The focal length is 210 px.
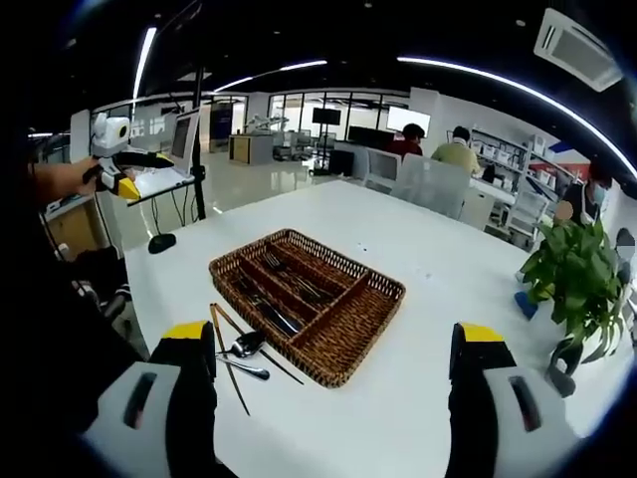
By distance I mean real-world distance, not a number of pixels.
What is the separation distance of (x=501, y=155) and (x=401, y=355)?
16.922 feet

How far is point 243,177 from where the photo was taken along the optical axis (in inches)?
159.95

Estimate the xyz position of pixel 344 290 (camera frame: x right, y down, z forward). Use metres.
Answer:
(0.029, 0.116, 0.401)

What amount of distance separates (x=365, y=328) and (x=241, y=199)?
3.13m

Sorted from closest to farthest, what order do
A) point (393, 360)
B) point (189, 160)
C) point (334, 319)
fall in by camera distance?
point (393, 360), point (334, 319), point (189, 160)

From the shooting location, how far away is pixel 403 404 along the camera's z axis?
0.23 meters

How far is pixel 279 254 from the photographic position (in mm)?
498

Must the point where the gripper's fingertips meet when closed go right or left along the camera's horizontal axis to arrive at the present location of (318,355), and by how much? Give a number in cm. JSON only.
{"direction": "left", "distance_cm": 3.0}

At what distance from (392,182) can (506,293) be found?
175.8 cm

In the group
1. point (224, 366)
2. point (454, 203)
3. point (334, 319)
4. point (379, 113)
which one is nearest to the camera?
point (224, 366)

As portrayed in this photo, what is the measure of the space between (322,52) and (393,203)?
13.948 feet

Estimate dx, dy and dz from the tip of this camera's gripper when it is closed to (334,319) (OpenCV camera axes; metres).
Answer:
(-0.003, 0.112, 0.247)

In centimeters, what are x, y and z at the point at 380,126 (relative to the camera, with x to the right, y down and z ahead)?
(146.1, -303.1, 544.5)

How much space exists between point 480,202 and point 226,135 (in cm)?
686.6

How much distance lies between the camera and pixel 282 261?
50.0 cm

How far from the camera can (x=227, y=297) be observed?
0.37 metres

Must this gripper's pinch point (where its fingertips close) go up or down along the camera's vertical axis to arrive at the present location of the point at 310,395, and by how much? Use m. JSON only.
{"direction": "down", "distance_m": 0.189}

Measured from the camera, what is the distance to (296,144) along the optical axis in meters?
5.80

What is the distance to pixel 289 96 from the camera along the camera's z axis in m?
5.56

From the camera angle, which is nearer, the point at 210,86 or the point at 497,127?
the point at 497,127

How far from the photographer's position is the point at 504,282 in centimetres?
51.0

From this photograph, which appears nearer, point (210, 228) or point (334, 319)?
point (334, 319)

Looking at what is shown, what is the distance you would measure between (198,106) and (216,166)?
5000mm

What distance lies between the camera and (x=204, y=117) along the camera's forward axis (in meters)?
5.07

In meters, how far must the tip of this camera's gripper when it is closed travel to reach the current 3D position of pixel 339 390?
0.23

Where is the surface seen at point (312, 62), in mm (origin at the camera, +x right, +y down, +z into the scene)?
(-407, -3746, 3524)

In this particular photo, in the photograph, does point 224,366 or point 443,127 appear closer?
point 224,366
